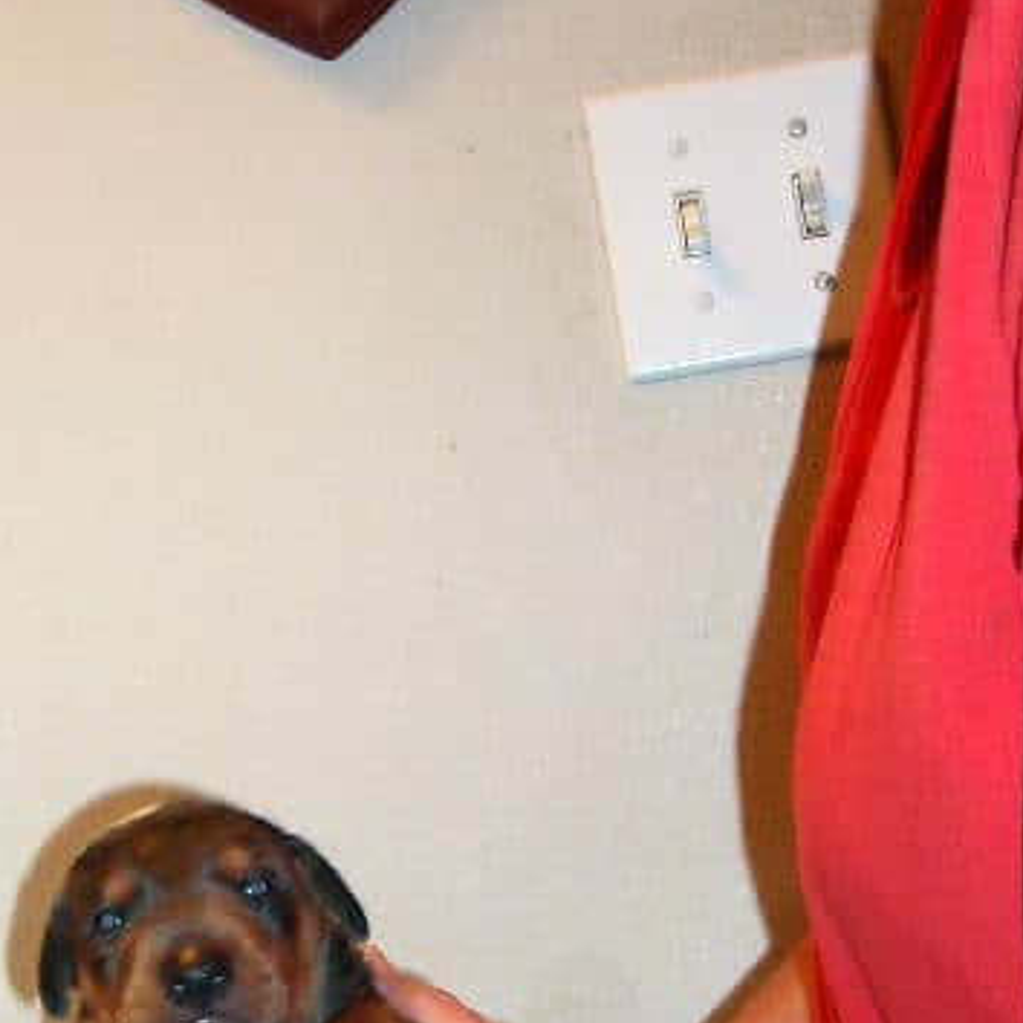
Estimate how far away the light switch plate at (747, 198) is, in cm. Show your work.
Opposite edges: (728, 74), (728, 370)
Physical span ≈ 13.5 cm
Apparent span = 370 − 74 = 296 px
Focal length ≈ 2780 px
Distance from the camera = focal length × physical span ÷ apparent span = 2780 × 13.5 ÷ 296 = 126.8 cm
